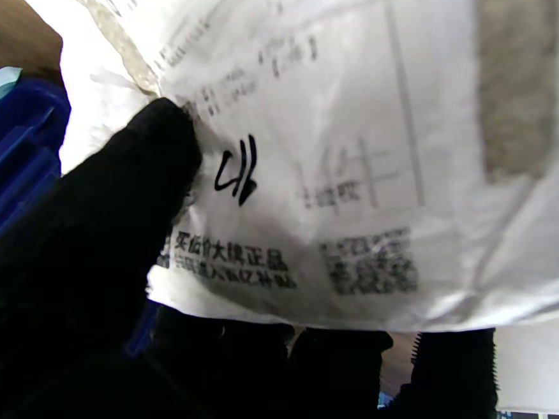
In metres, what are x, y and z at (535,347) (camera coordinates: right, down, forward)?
(0.228, 0.124, 0.325)

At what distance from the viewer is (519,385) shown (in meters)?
0.41

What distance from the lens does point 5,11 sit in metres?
0.20

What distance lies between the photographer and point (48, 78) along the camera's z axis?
0.23 metres

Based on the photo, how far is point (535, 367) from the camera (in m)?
0.36

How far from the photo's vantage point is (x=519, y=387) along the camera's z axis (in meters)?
0.41

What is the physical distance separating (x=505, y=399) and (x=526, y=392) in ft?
0.17

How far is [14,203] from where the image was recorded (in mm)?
182

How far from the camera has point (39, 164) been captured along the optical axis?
0.638ft

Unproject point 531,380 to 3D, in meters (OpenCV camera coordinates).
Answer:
(0.269, 0.183, 0.388)

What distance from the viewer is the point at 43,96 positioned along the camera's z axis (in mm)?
216

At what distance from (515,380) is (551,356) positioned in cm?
9.0

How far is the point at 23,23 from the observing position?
0.20 metres

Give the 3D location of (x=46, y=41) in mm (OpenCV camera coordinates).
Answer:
(-144, -103, 205)
